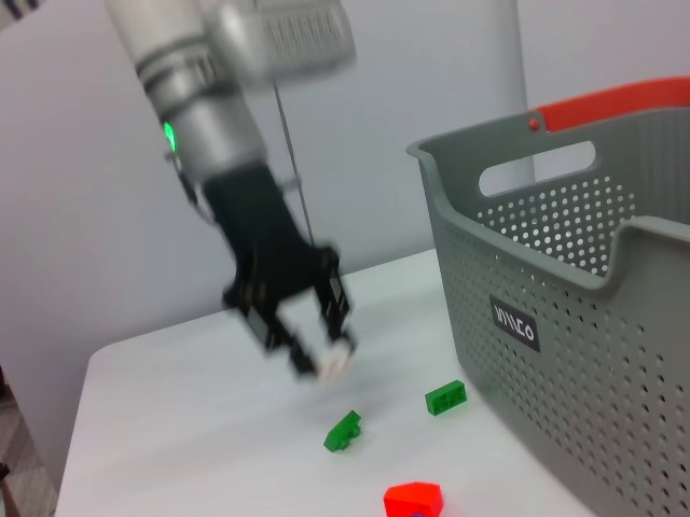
<question>depth of point 643,458
Use centimetres. No need to be exact. Write numbers in words.</question>
<answer>Thirty-two centimetres.</answer>
<question>Guess how far point 513,437 is from the lens. Use centimetres. No need to be exact. Write numbers in words.</question>
<answer>Forty-seven centimetres.</answer>
<question>Need depth of point 416,326 from the camera. Use centimetres. No need to be exact. Write numbers in words.</question>
<answer>Sixty-seven centimetres.</answer>
<question>distance camera point 522,301
Use centimetres. No need to be exact. Write numbers in words.</question>
<answer>Thirty-nine centimetres.</answer>
